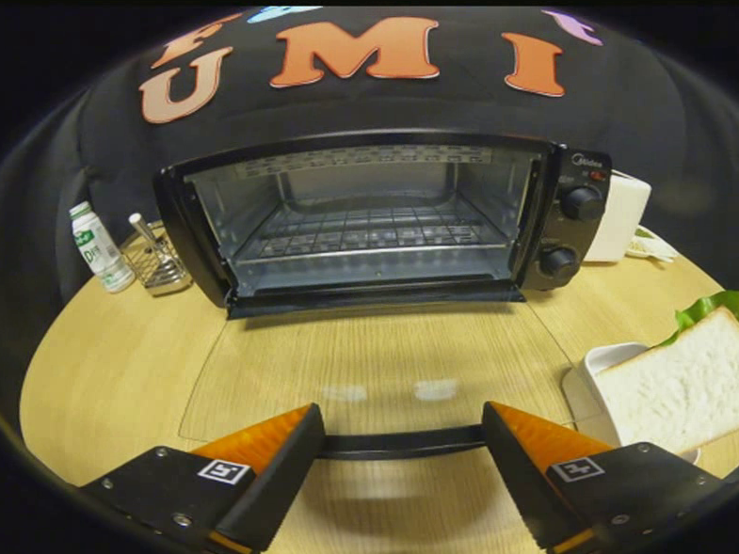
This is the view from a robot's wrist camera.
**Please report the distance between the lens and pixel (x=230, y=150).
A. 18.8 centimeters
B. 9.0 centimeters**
A. 18.8 centimeters

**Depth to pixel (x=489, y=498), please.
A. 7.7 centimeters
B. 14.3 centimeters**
B. 14.3 centimeters

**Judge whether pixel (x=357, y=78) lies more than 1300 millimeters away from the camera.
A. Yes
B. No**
B. No

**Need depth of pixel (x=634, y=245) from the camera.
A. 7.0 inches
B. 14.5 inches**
B. 14.5 inches

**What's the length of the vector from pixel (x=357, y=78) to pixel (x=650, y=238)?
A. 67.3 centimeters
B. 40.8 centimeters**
A. 67.3 centimeters

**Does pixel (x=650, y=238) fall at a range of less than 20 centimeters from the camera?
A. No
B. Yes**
A. No

